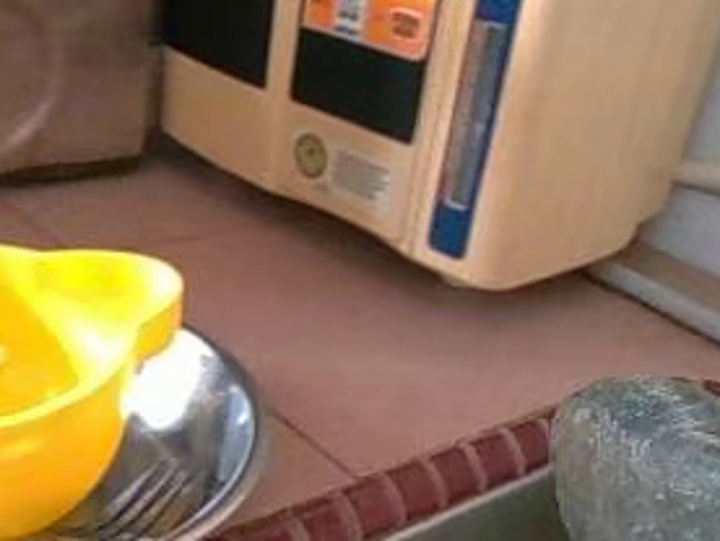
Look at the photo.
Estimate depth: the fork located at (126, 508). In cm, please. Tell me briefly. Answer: Depth: 26.8 centimetres.
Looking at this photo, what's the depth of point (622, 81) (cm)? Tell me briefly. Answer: 42.3 centimetres or so.
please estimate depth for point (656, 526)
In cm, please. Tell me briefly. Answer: Somewhere near 8.4 centimetres.
